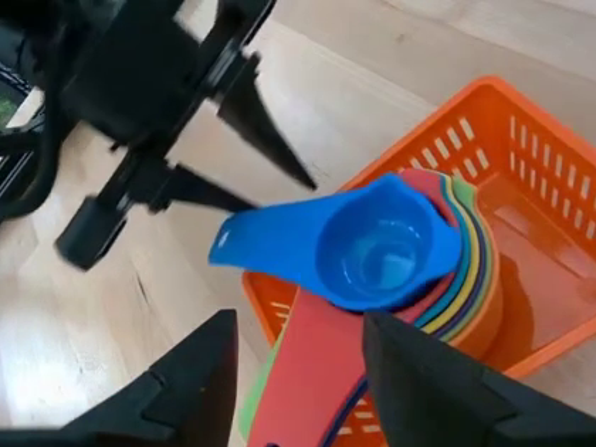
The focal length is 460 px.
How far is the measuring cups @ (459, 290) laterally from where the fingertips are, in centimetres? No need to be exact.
right: 6
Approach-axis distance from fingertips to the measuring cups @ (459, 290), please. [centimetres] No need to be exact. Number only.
5
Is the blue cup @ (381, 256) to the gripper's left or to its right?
right
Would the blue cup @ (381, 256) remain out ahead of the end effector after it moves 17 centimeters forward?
No
